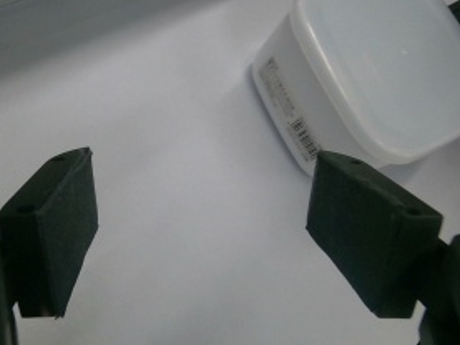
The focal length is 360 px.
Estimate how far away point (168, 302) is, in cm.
18.5
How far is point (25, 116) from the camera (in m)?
0.191
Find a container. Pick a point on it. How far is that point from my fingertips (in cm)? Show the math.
Where the fingertips would meet: pixel (195, 168), depth ≈ 10.8 cm
Container: pixel (374, 80), depth ≈ 19.1 cm
Ahead = object depth − fingertip depth = 19.1 − 10.8 = 8.3 cm
Right of the fingertips ≈ 9.9 cm
Down from the fingertips ≈ -5.1 cm
Distance = √(ahead² + right² + down²) = √(8.3² + 9.9² + (-5.1)²) = 13.9 cm
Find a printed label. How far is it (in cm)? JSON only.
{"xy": [303, 138], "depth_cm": 22.3}
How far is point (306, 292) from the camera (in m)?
0.212
